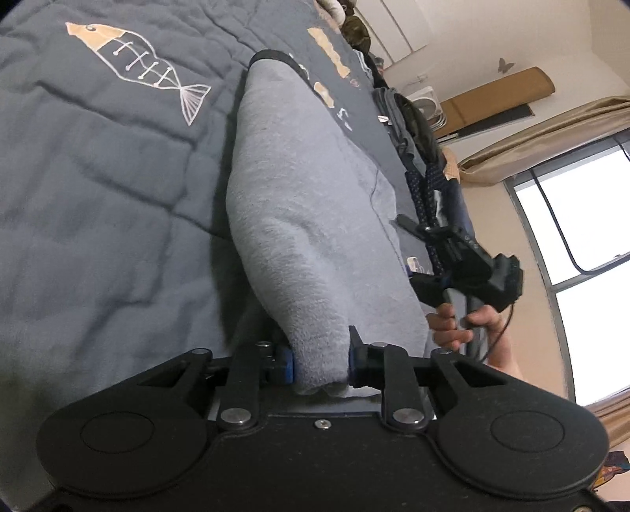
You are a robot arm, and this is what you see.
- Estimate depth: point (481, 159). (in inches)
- It's about 62.9 inches away.
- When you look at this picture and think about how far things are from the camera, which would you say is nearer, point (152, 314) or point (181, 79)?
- The nearer one is point (152, 314).
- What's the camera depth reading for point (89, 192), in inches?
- Estimated at 3.8 inches.
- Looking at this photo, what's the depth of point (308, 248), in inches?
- About 5.8 inches from the camera.
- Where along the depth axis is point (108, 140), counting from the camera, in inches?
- The camera is 4.3 inches from point (108, 140).
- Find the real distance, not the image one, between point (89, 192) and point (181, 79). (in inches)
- 4.8 inches or so.
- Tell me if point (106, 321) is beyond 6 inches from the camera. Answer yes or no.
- No.
